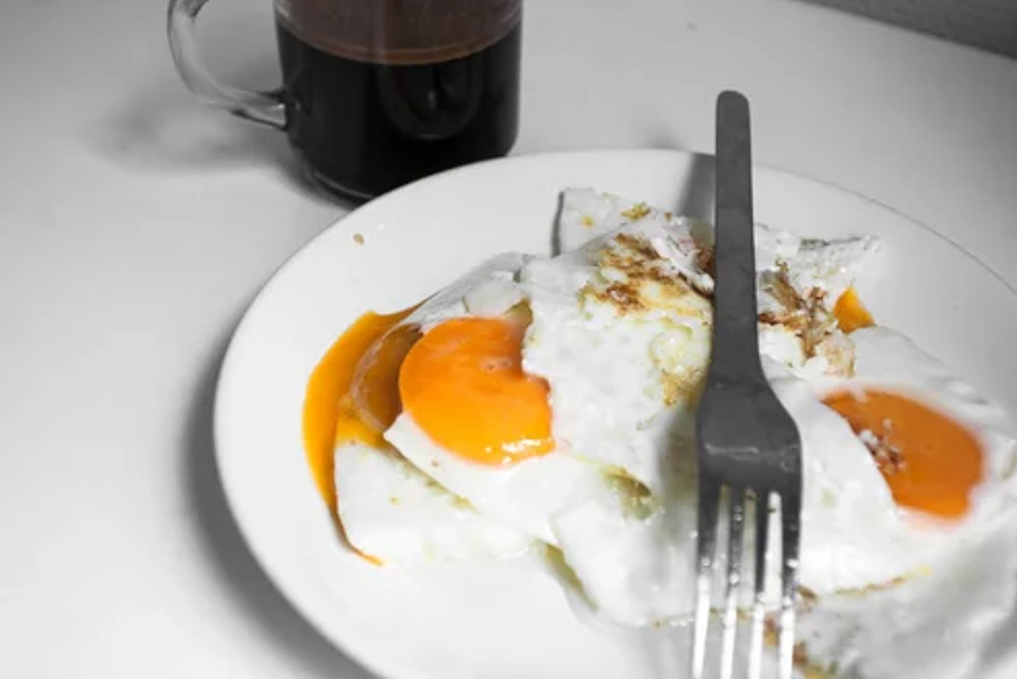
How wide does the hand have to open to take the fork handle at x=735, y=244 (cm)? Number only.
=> 1.0
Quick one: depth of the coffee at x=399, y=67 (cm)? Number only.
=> 57.9
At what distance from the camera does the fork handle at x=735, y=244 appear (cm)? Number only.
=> 55.0
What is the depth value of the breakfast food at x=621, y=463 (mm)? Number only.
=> 501
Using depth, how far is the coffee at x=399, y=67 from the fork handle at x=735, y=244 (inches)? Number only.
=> 4.3
